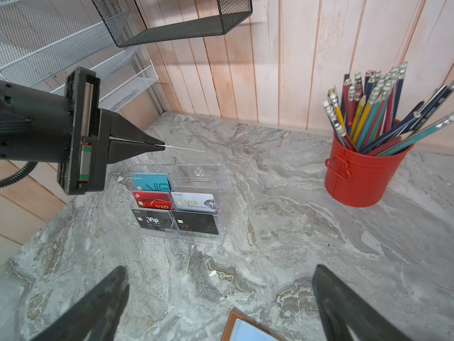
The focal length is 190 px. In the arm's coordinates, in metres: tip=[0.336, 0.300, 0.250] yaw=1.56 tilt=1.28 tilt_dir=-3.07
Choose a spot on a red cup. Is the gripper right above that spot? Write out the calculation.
Red cup: at (363, 180)
Where the gripper would land: (263, 339)
Error right in the picture ≈ 0.185 m
Error up in the picture ≈ 0.158 m
Picture right, in the arm's axes = (cos(yaw), sin(yaw)) = (cos(1.56), sin(1.56)) = (0.011, 1.000)
Picture up, in the arm's axes = (-sin(yaw), cos(yaw)) = (-1.000, 0.011)
Move = error right * picture right + error up * picture up = 0.185 * (0.011, 1.000) + 0.158 * (-1.000, 0.011) = (-0.156, 0.187) m
Target = tip + move = (0.336, 0.300) + (-0.156, 0.187) = (0.180, 0.487) m
Distance to move = sqrt((-0.156)^2 + 0.187^2) = 0.244 m
Lined up (within 0.02 m)? 0.244 >= 0.02, so no
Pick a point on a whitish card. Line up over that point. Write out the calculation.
Whitish card: at (193, 203)
Where the gripper would land: (263, 339)
Error right in the picture ≈ -0.095 m
Error up in the picture ≈ 0.184 m
Picture right, in the arm's axes = (cos(yaw), sin(yaw)) = (cos(1.56), sin(1.56)) = (0.011, 1.000)
Picture up, in the arm's axes = (-sin(yaw), cos(yaw)) = (-1.000, 0.011)
Move = error right * picture right + error up * picture up = -0.095 * (0.011, 1.000) + 0.184 * (-1.000, 0.011) = (-0.185, -0.093) m
Target = tip + move = (0.336, 0.300) + (-0.185, -0.093) = (0.151, 0.207) m
Distance to move = sqrt((-0.185)^2 + (-0.093)^2) = 0.207 m
Lined up before moving (within 0.02 m)? 0.207 >= 0.02, so no
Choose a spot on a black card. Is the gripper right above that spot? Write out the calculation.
Black card: at (195, 224)
Where the gripper would land: (263, 339)
Error right in the picture ≈ -0.099 m
Error up in the picture ≈ 0.159 m
Picture right, in the arm's axes = (cos(yaw), sin(yaw)) = (cos(1.56), sin(1.56)) = (0.011, 1.000)
Picture up, in the arm's axes = (-sin(yaw), cos(yaw)) = (-1.000, 0.011)
Move = error right * picture right + error up * picture up = -0.099 * (0.011, 1.000) + 0.159 * (-1.000, 0.011) = (-0.160, -0.097) m
Target = tip + move = (0.336, 0.300) + (-0.160, -0.097) = (0.176, 0.203) m
Distance to move = sqrt((-0.160)^2 + (-0.097)^2) = 0.187 m
Lined up (within 0.02 m)? 0.187 >= 0.02, so no
